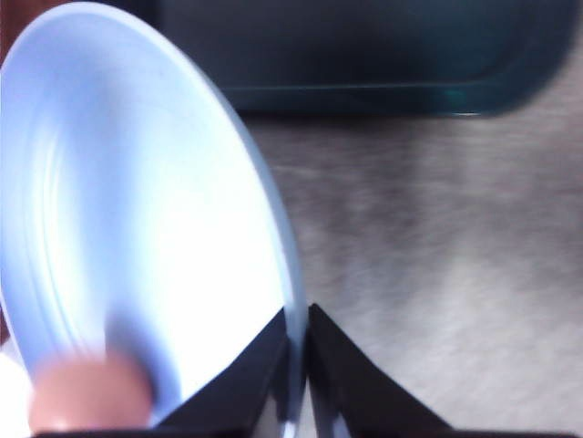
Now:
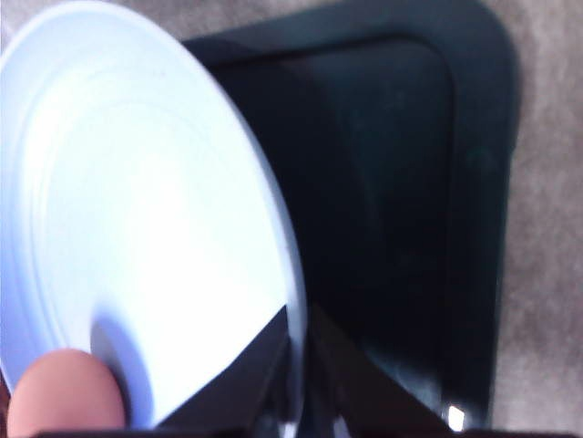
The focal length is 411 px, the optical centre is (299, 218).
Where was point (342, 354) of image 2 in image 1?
on the gripper
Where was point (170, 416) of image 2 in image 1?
on the gripper
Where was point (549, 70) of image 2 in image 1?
out of view
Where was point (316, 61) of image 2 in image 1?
out of view
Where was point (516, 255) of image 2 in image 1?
out of view
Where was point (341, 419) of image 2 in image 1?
on the gripper
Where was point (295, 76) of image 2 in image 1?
out of view
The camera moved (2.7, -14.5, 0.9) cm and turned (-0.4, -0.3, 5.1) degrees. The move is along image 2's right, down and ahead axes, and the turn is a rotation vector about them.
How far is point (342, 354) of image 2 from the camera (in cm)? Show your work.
In image 1: it moves with the camera, so can't triangulate
Estimated depth ≈ 9.0 cm
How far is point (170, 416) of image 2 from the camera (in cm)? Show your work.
In image 1: it moves with the camera, so can't triangulate
Estimated depth ≈ 6.9 cm
